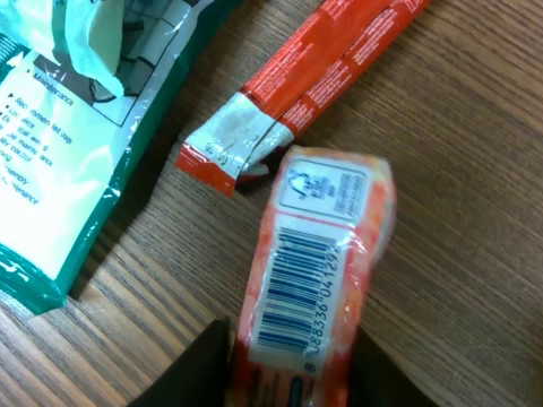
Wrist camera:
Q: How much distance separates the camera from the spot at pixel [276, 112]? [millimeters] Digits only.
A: 120
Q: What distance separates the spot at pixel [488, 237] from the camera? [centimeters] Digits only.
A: 12
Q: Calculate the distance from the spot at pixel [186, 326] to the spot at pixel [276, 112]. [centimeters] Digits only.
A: 8
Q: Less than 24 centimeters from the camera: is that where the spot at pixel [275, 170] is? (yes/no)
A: yes
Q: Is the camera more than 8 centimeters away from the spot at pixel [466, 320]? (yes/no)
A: yes
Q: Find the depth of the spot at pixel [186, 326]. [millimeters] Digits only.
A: 134
